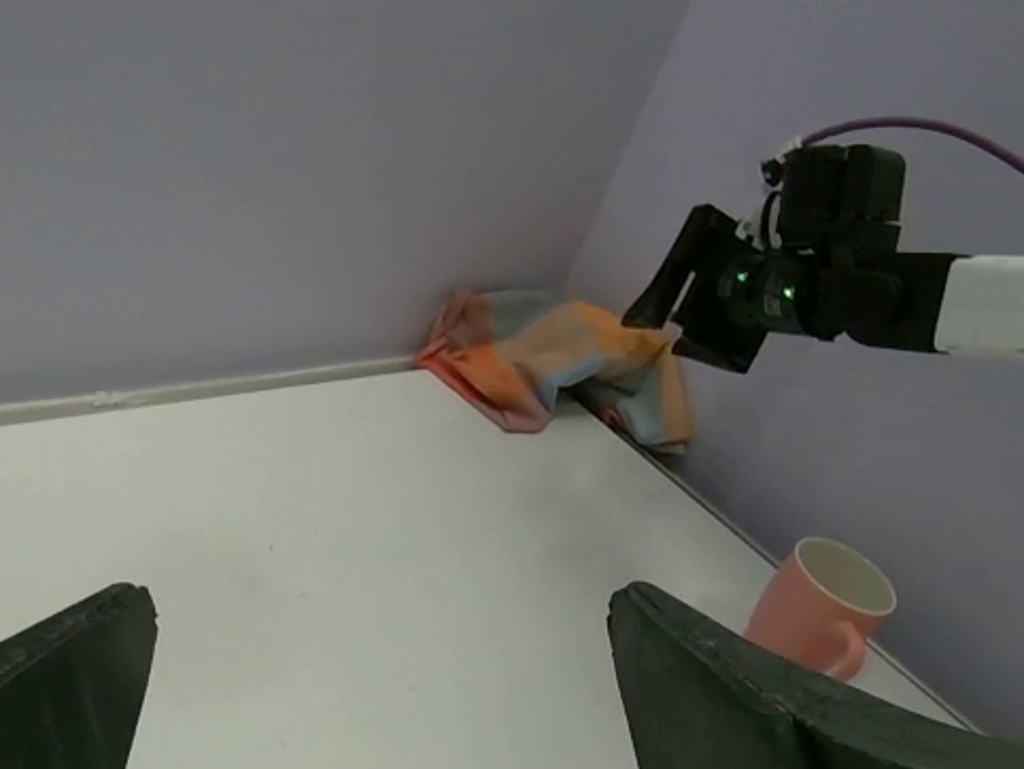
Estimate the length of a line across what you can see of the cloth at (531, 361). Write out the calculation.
True size ~ 28.3 cm
Endpoints: (425, 348), (680, 380)
Apparent size = sqrt((680 - 425)**2 + (380 - 348)**2) = 257 px
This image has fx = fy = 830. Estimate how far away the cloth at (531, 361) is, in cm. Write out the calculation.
Depth = focal length * true size / apparent size = 830 * 28.3 / 257 = 91.4 cm
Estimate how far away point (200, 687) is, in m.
0.51
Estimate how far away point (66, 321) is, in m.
0.66
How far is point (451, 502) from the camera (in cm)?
73.3
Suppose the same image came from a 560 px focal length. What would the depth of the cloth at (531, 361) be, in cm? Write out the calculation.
Depth = focal length * true size / apparent size = 560 * 28.3 / 257 = 61.7 cm
